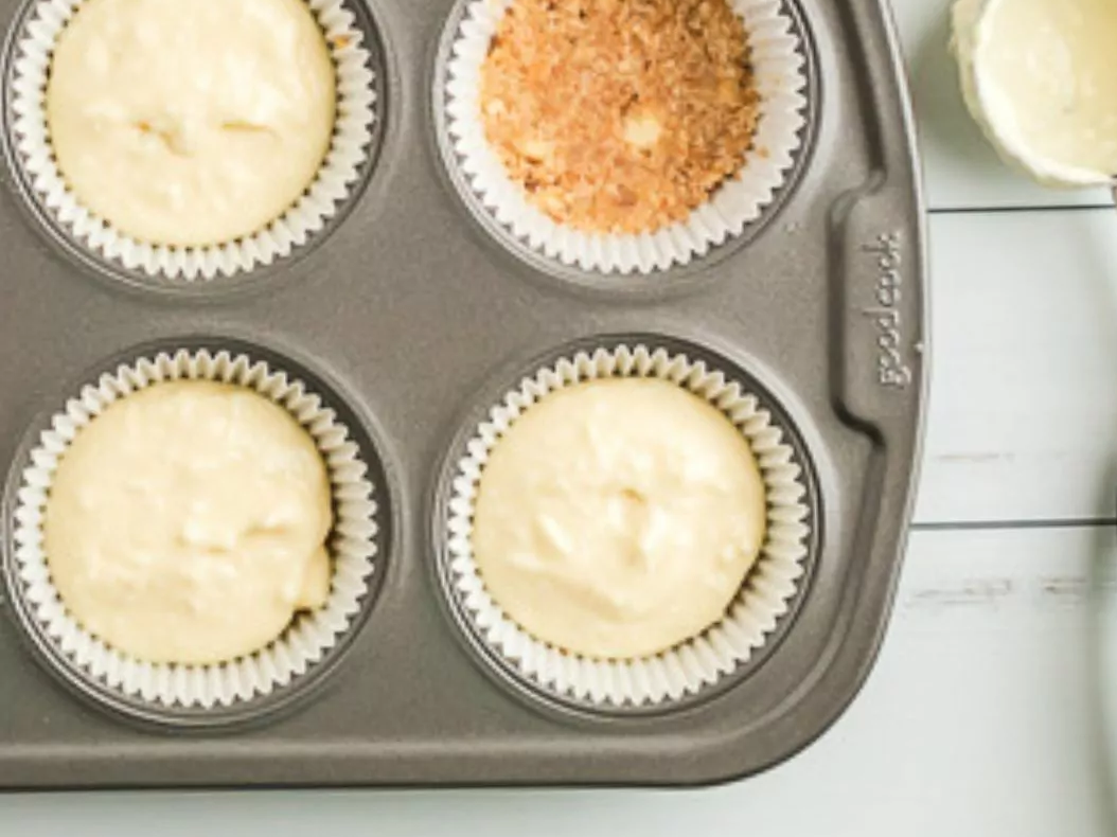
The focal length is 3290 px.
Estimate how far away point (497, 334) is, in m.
0.610
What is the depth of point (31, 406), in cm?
60.3
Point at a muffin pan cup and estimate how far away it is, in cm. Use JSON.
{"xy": [767, 67], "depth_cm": 62.0}
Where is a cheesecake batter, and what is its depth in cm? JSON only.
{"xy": [192, 101], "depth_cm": 60.9}
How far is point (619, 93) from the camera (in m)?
0.627
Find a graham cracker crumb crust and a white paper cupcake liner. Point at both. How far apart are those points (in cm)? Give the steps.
Graham cracker crumb crust: pixel (619, 98), depth ≈ 62.7 cm
White paper cupcake liner: pixel (706, 644), depth ≈ 61.9 cm
Offset across the image ≈ 10.5 cm
Depth offset = 62.7 - 61.9 = 0.8 cm
Total distance = √(offset across the image² + depth offset²) = √(10.5² + 0.8²) = 10.5 cm
